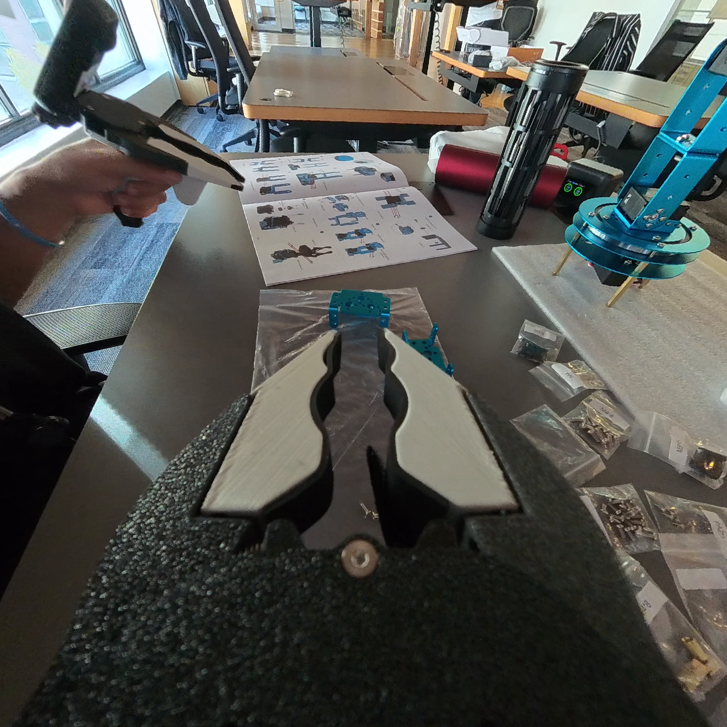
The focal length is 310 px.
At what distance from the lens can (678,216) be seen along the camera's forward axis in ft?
0.963

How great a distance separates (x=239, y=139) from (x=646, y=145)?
2868 mm

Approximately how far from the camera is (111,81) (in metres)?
2.766

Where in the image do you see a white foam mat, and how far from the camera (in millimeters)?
(629, 334), 316 millimeters

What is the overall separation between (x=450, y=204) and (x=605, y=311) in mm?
296

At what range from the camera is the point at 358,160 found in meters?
0.610

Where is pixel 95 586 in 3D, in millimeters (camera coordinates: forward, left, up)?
(52, 45, -38)

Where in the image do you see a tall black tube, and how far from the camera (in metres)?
[527,149], 0.362 metres

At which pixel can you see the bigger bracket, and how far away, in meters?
(360, 306), 0.292 meters

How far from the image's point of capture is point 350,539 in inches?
7.28

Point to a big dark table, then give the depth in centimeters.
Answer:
(197,354), 27.6 centimeters

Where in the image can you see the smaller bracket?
(426, 346)

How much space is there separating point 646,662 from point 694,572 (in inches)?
8.91

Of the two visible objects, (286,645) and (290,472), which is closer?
(286,645)

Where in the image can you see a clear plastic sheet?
[299, 334]

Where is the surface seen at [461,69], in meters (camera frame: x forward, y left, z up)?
(2.466, -0.791, 2.380)

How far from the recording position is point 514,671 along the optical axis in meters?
0.040

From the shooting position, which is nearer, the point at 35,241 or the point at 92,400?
the point at 92,400

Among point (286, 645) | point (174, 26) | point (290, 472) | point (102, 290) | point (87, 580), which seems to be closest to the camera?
point (286, 645)

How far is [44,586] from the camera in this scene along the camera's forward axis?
166mm

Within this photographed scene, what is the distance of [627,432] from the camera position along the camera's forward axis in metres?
0.242

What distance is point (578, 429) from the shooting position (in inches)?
9.62

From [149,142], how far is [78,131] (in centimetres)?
280.7
